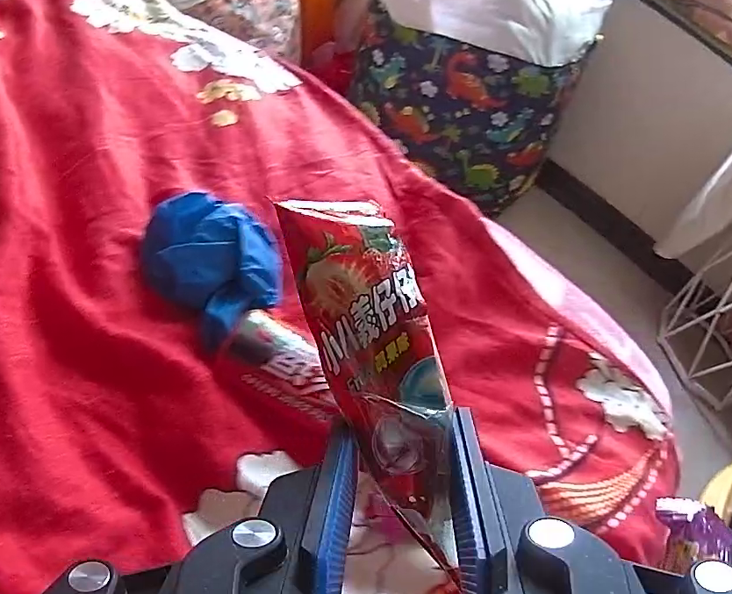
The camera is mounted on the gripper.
> Please report the distance between the lens and the red snack wrapper located at (369,325).
About 11.4 cm
> Which sits in front relative to the camera, the point at (46,127) or the point at (133,396)?
The point at (133,396)
> Determine whether the point at (635,583) or the point at (431,455) is closer to the camera.
The point at (635,583)
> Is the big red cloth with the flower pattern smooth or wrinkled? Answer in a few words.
Wrinkled, with folds
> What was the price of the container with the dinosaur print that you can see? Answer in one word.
Unknown
> Of the two, the point at (492,160) and the point at (620,370), which one is farther back?
The point at (492,160)
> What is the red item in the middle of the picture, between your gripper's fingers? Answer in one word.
Wrapper
